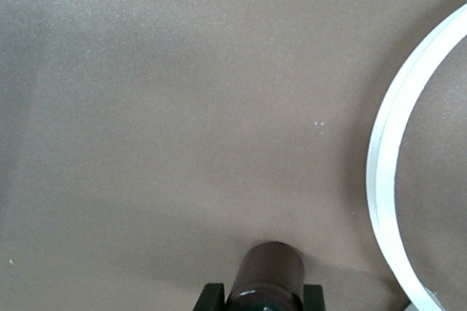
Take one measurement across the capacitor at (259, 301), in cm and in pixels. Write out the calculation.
Physical span ≈ 2.7 cm
Edges: (226, 301), (301, 303)
Span in pixels = √((301 − 226)² + (303 − 301)²) = 75 px
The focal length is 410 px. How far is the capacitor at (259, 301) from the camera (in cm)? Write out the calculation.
Distance = focal length × physical span ÷ span in pixels = 410 × 2.7 ÷ 75 = 14.8 cm
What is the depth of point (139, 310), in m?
0.197
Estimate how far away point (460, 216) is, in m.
0.181
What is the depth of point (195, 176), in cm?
18.2
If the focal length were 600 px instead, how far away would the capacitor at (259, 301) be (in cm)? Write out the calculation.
Distance = focal length × physical span ÷ span in pixels = 600 × 2.7 ÷ 75 = 21.6 cm
